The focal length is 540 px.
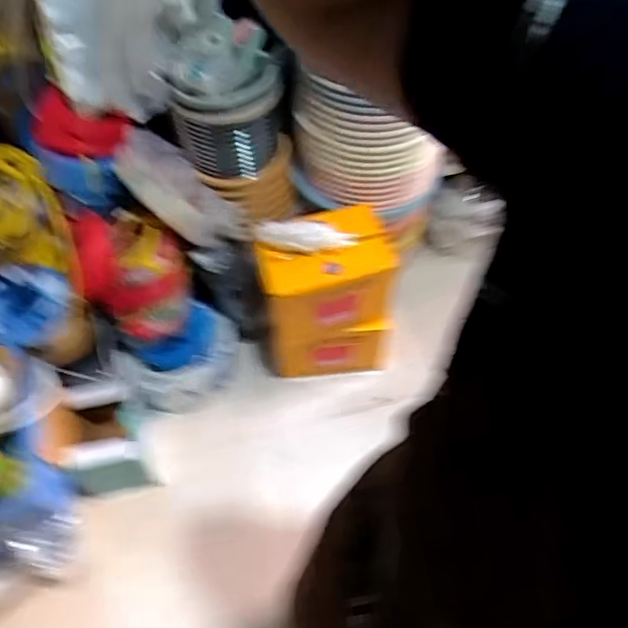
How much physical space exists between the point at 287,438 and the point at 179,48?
3.408ft

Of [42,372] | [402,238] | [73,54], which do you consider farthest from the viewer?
[402,238]

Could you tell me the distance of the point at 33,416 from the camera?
3.741 feet

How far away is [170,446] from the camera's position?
4.966 ft

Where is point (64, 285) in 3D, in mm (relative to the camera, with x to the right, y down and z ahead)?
(-581, -67, 1254)

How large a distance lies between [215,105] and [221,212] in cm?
28.0

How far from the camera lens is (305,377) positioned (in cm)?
163.0

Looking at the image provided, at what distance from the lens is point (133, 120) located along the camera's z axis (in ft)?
4.09

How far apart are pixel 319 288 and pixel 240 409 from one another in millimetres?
555

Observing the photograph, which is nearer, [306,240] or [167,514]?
[306,240]

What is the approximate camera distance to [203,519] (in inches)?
56.32

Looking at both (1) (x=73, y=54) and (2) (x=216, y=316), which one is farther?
(2) (x=216, y=316)

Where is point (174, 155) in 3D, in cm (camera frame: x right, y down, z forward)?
(-33.5, -38.1, 129.6)

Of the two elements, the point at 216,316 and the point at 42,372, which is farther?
the point at 216,316

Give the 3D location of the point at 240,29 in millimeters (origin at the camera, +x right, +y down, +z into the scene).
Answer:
(-168, -652, 1234)

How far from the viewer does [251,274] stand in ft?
4.86

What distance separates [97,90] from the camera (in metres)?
1.26

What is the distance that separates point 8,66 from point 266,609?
1471mm

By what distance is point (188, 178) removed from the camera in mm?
1311

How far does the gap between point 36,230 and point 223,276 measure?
52.5cm

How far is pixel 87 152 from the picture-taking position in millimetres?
1265

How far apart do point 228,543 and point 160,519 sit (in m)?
0.19

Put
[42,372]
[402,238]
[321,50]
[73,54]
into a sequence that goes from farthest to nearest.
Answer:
[402,238], [42,372], [73,54], [321,50]
